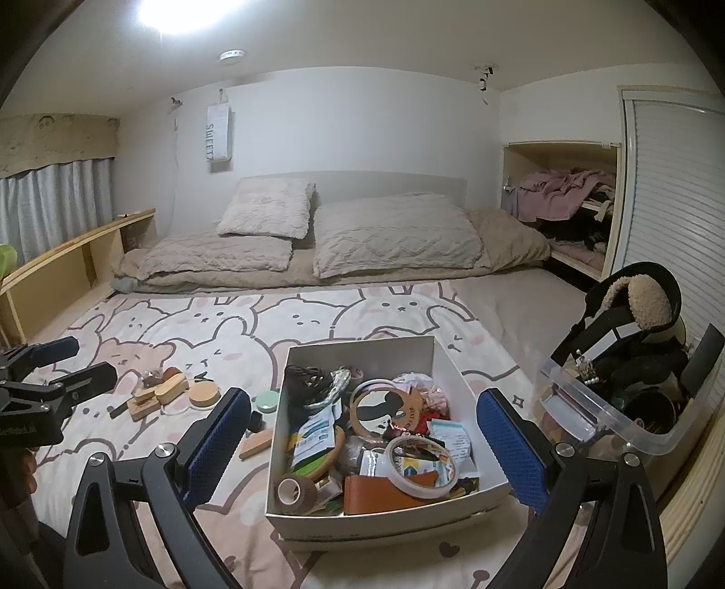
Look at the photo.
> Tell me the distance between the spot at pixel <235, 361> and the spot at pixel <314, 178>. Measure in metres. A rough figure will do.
approx 1.00 metres
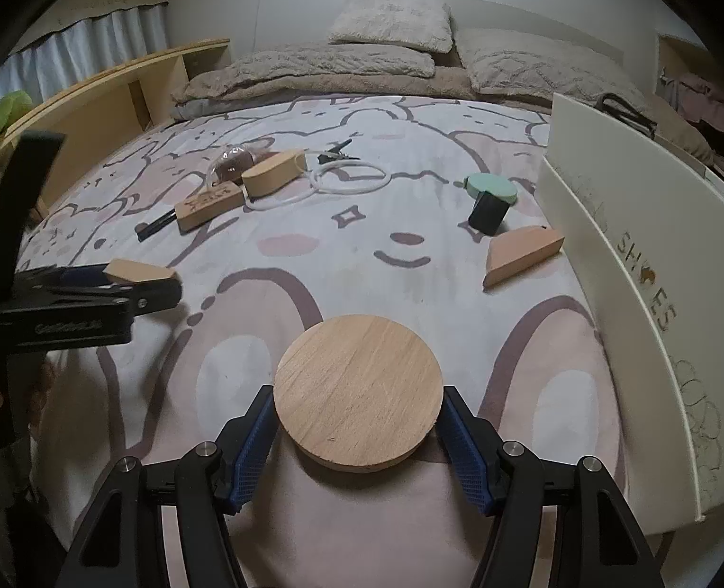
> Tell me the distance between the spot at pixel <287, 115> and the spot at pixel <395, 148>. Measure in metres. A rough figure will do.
approx 0.37 metres
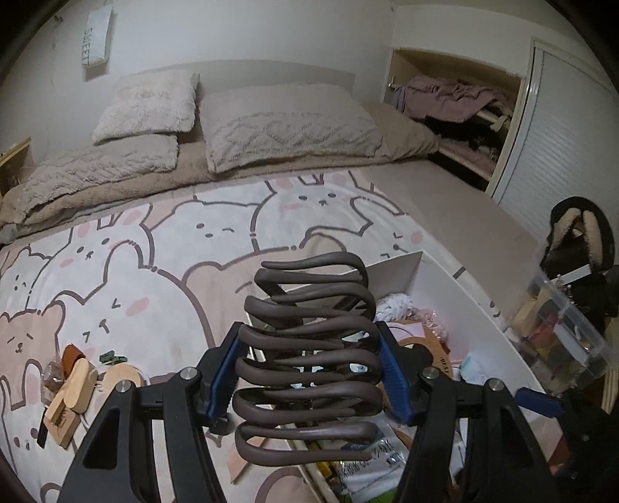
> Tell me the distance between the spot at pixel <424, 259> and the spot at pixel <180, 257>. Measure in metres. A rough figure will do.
approx 0.42 metres
